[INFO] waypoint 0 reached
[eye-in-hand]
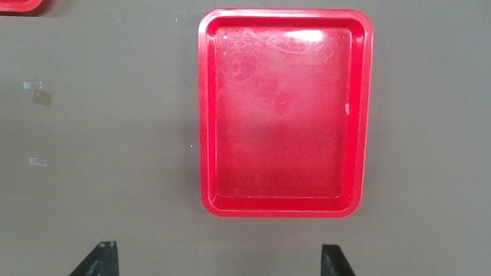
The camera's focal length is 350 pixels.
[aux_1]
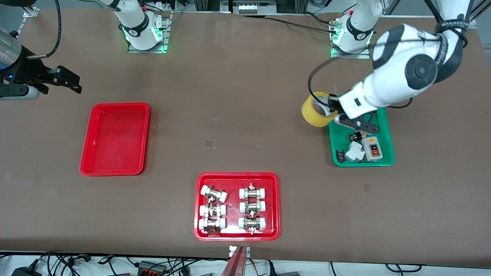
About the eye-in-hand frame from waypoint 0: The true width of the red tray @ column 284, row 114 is 10.4in.
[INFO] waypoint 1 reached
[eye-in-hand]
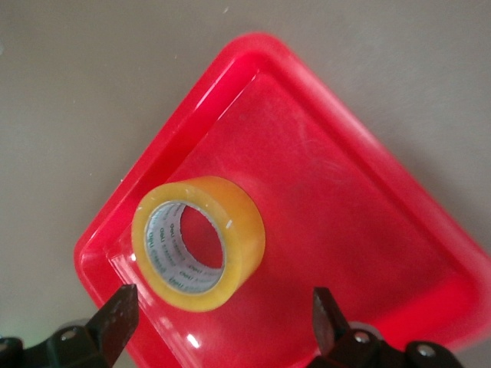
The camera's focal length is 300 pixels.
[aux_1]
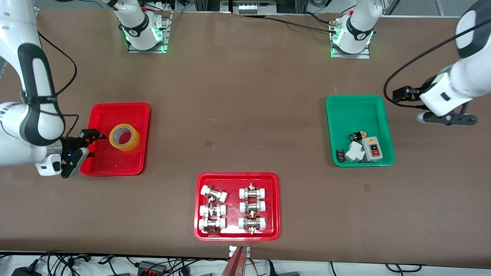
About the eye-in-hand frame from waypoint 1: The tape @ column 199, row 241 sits 11.9in from the camera.
